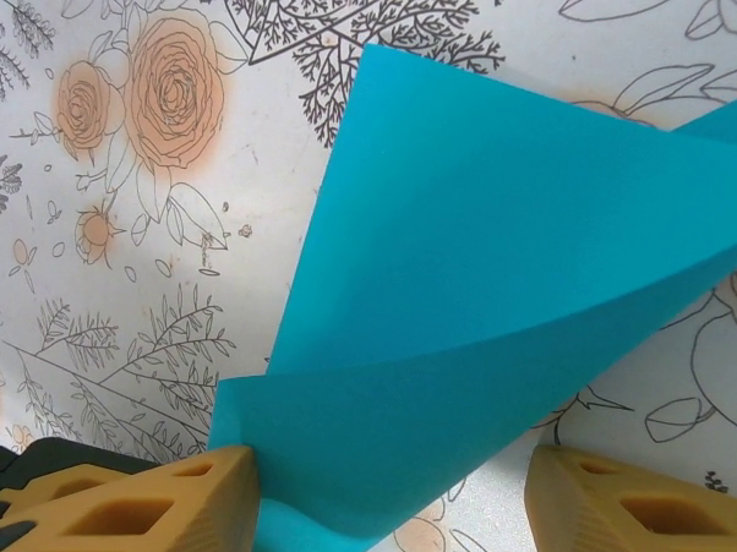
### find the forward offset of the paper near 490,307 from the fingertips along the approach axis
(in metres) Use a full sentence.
The gripper's remaining advance to be level with the paper near 490,307 is 0.009 m.

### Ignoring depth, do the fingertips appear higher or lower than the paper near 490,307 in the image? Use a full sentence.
The fingertips are lower in the image.

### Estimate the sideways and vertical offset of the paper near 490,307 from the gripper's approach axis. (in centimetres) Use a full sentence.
To line the gripper up with the paper near 490,307 in its own frame, it should move 1.7 cm to the right and 3.1 cm up.

